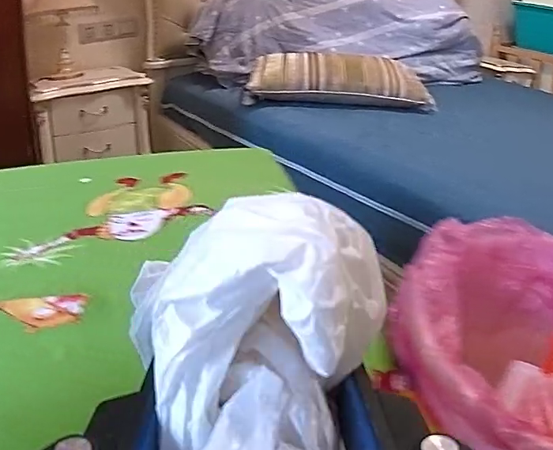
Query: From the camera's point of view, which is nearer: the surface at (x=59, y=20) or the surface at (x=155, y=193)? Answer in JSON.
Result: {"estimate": "surface at (x=155, y=193)"}
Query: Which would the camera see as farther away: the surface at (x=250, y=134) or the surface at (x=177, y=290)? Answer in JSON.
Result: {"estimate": "surface at (x=250, y=134)"}
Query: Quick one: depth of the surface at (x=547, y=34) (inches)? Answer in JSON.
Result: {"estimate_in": 110.7}
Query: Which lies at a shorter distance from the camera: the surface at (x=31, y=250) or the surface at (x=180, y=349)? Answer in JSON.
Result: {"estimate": "surface at (x=180, y=349)"}
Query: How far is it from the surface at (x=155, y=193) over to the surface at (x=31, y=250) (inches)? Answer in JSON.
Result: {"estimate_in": 5.6}
